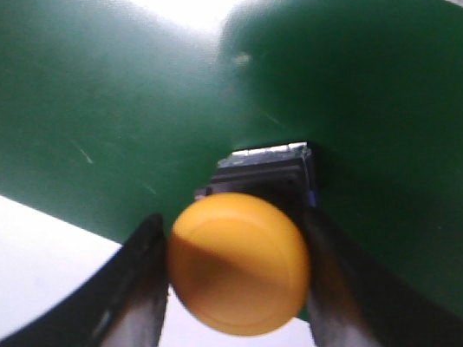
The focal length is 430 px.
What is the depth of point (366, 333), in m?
0.065
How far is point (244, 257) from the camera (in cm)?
9.7
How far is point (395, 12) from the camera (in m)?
0.167
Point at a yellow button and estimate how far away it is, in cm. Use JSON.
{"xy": [238, 259], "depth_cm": 9.7}
